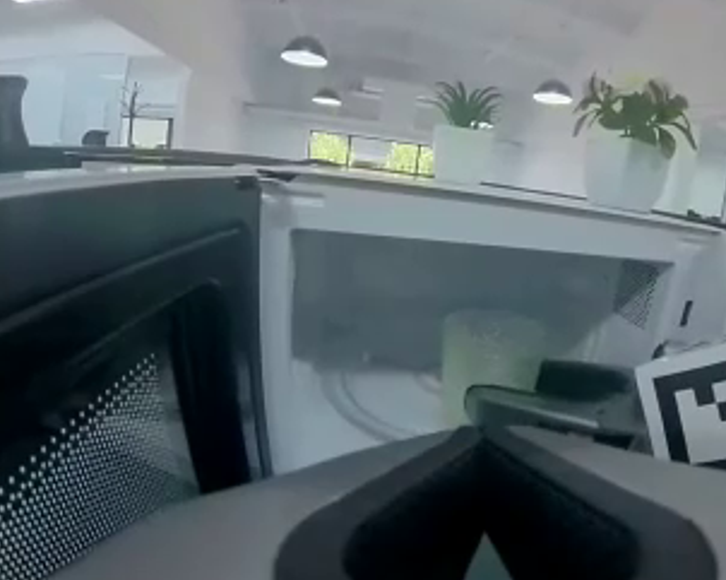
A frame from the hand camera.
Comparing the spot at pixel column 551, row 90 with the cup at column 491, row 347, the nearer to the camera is the cup at column 491, row 347.
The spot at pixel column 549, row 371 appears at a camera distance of 0.8 ft.
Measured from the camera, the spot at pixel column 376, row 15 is 12.9 ft away.
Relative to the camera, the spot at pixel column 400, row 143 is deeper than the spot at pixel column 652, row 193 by 17.0 ft.
